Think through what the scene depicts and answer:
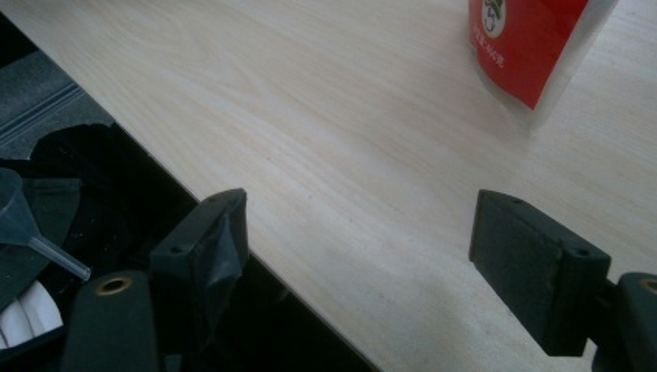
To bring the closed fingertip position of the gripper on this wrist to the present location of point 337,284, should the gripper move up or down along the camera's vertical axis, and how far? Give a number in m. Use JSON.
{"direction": "down", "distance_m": 0.030}

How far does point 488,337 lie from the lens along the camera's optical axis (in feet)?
0.38

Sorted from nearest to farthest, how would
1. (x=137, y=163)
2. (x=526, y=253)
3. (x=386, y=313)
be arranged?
(x=526, y=253) → (x=386, y=313) → (x=137, y=163)

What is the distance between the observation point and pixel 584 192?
0.14 m

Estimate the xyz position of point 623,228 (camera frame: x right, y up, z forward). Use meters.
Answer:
(0.117, -0.016, 0.132)

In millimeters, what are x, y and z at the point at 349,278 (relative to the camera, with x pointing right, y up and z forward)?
(9, -36, 131)

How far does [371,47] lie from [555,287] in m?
0.17

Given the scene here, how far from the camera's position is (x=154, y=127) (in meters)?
0.19

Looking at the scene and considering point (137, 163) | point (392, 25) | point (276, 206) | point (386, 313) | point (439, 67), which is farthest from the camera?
point (137, 163)

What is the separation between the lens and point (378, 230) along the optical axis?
140 millimetres

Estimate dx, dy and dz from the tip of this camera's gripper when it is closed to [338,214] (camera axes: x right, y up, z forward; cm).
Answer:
(-0.4, -0.4, 3.3)

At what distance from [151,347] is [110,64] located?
0.767 feet

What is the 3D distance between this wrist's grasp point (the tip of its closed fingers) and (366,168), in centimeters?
4.8

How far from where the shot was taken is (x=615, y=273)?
12.4cm

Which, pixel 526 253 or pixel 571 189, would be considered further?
pixel 571 189

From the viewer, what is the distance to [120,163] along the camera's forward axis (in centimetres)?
31.0

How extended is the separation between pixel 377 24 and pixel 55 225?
272 millimetres

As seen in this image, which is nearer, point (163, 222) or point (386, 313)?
point (386, 313)

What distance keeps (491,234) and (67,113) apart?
122.2 cm

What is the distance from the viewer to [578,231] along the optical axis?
0.435ft

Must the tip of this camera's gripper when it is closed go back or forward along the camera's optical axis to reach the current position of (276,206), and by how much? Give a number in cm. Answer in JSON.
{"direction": "forward", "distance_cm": 3.9}

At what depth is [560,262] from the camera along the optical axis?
2.65 inches

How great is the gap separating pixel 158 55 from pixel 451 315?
22.9 centimetres

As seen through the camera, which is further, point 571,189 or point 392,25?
point 392,25

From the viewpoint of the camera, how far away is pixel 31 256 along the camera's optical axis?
21.4 cm

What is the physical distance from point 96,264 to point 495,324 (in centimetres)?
25.1

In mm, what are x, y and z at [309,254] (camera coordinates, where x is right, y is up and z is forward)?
(-7, -28, 138)
